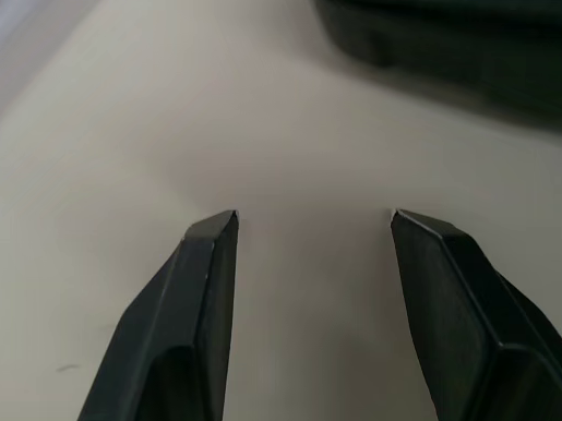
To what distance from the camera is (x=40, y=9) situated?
204 mm

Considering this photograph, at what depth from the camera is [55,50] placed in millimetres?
186

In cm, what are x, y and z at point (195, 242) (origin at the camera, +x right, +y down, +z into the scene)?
(-1.5, 0.6, 7.4)

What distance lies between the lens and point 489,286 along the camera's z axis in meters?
0.066

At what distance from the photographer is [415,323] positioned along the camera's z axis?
0.267ft

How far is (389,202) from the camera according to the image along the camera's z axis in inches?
3.88

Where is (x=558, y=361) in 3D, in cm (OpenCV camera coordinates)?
(3.9, 2.1, 6.0)

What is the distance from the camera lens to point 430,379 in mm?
75

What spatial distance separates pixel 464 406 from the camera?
67 mm

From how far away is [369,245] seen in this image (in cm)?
9.5

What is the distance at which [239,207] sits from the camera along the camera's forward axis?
10.4 cm
